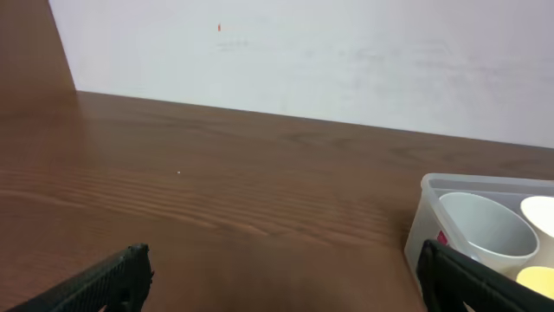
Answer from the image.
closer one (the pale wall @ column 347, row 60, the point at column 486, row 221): the point at column 486, row 221
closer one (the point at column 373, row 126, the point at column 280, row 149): the point at column 280, row 149
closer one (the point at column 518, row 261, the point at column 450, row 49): the point at column 518, row 261
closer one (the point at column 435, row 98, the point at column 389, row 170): the point at column 389, row 170
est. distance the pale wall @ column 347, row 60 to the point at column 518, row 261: 41.0cm
